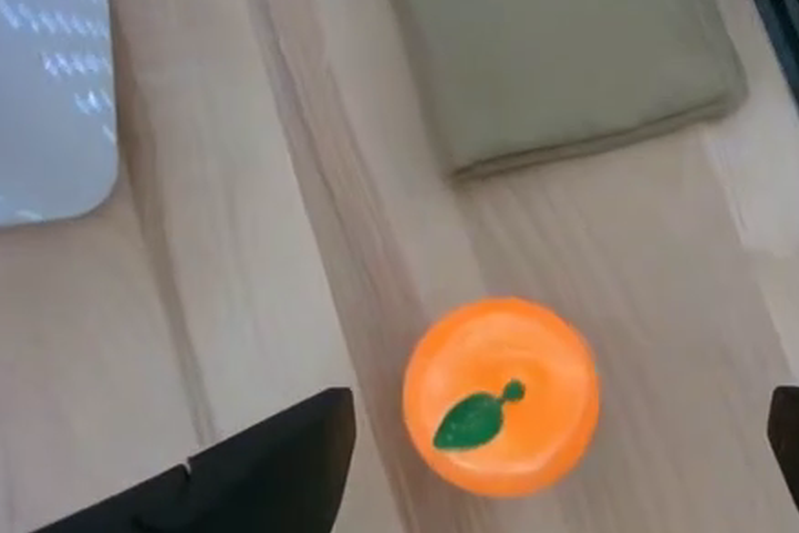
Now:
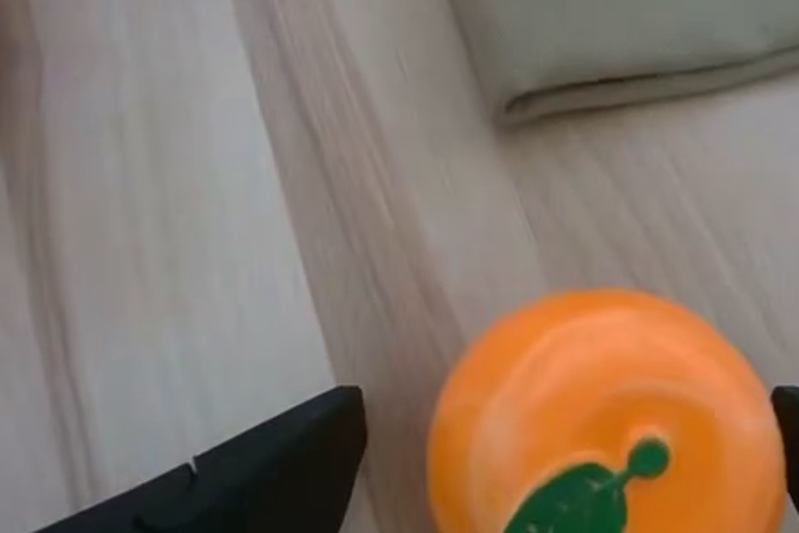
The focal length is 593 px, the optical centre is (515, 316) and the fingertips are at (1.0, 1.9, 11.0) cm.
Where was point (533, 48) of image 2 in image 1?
[468, 138]
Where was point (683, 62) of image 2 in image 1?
[576, 136]
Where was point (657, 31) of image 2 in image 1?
[560, 115]
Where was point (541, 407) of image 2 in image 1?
[457, 365]
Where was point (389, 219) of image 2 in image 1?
[380, 243]
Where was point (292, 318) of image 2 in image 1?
[321, 312]
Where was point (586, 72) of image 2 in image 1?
[507, 148]
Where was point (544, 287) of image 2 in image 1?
[481, 285]
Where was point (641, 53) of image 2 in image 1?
[547, 131]
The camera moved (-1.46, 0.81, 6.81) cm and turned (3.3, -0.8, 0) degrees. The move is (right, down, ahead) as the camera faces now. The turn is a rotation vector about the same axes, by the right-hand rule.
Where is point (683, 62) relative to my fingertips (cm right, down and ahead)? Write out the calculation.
In image 1: (576, 136)
Lens distortion: small
With the camera's turn undone = (576, 136) rotated by (-3.3, 0.8, 0) degrees = (583, 172)
Parallax in y = 172 − 62 = 110 px
Pixels from centre = 172 − 316 = -144 px
Depth = (focal length × move down − pixels from centre × move ahead) ÷ parallax = (593 × 0.81 − (-144) × 6.81) ÷ 110 = (480.33 − (-980.64)) ÷ 110 = 1460.97 ÷ 110 = 13.3 cm
Right of the camera = (x − centre x) × depth ÷ focal length = (683 − 515) × 13.3 ÷ 593 = 3.8 cm
Down from the camera = (y − centre y) × depth ÷ focal length = (62 − 316) × 13.3 ÷ 593 = -5.7 cm
Offset = (right, down, depth) − fingertips = (3.8, -5.7, 13.3) − (1.0, 1.9, 11.0) = (2.8, -7.6, 2.3) cm
Between the fingers? no
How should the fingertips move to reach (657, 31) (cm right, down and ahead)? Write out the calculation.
In image 1: (560, 115)
Lens distortion: small
With the camera's turn undone = (560, 115) rotated by (-3.3, 0.8, 0) degrees = (567, 152)
Parallax in y = 152 − 31 = 121 px
Pixels from centre = 152 − 316 = -164 px
Depth = (focal length × move down − pixels from centre × move ahead) ÷ parallax = (593 × 0.81 − (-164) × 6.81) ÷ 121 = (480.33 − (-1116.84)) ÷ 121 = 1597.17 ÷ 121 = 13.2 cm
Right of the camera = (x − centre x) × depth ÷ focal length = (657 − 515) × 13.2 ÷ 593 = 3.2 cm
Down from the camera = (y − centre y) × depth ÷ focal length = (31 − 316) × 13.2 ÷ 593 = -6.3 cm
Offset = (right, down, depth) − fingertips = (3.2, -6.3, 13.2) − (1.0, 1.9, 11.0) = (2.2, -8.2, 2.2) cm
Between the fingers? no
